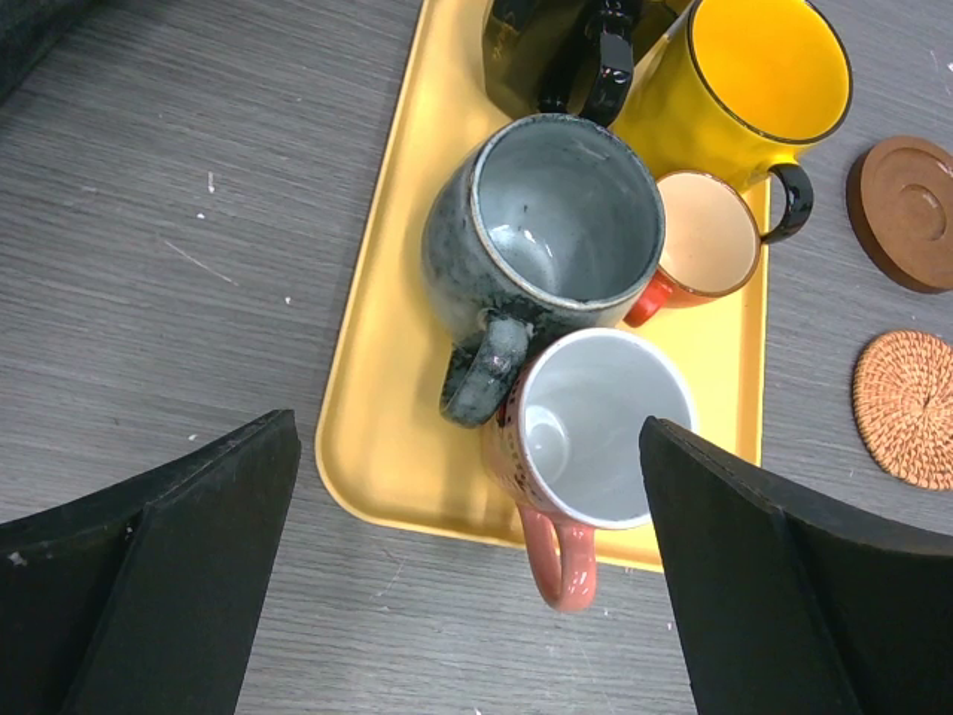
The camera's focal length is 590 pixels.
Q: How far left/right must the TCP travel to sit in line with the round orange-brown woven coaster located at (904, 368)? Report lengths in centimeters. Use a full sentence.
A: To be in line with the round orange-brown woven coaster located at (904, 368), the fingertips should slide 26.3 cm to the right.
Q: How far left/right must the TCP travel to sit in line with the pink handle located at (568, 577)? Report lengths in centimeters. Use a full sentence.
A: To be in line with the pink handle located at (568, 577), the fingertips should slide 3.4 cm to the right.
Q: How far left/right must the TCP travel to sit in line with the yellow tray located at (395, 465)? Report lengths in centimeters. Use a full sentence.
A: To be in line with the yellow tray located at (395, 465), the fingertips should slide 3.4 cm to the left.
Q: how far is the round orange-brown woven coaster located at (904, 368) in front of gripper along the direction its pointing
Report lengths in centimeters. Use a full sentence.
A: The fingertips would draw even with the round orange-brown woven coaster located at (904, 368) after a forward move of 13.8 cm.
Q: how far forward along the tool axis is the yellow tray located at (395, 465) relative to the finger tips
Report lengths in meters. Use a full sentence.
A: Only counting the approach direction, the yellow tray located at (395, 465) is forward of the fingertip plane by 0.048 m.
